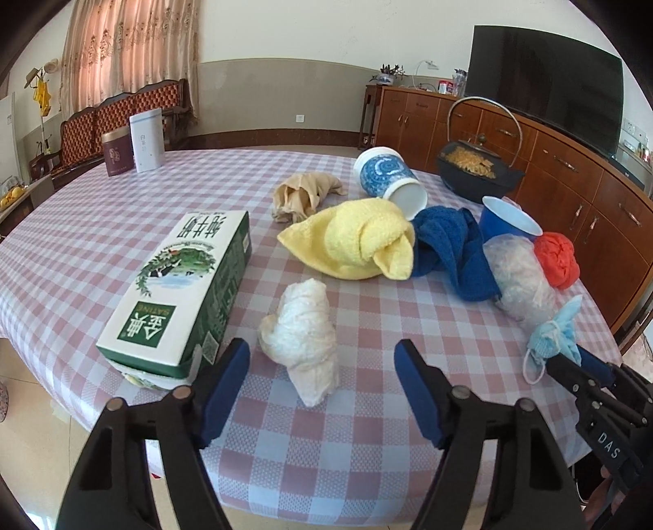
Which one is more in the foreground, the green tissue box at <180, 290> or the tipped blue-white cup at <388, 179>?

the green tissue box

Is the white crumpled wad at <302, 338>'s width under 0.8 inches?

no

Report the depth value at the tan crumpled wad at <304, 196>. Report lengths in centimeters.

20.9 centimeters

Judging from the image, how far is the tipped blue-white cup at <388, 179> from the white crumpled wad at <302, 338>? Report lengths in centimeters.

20.4 centimeters

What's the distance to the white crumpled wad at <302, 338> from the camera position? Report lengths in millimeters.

105 millimeters

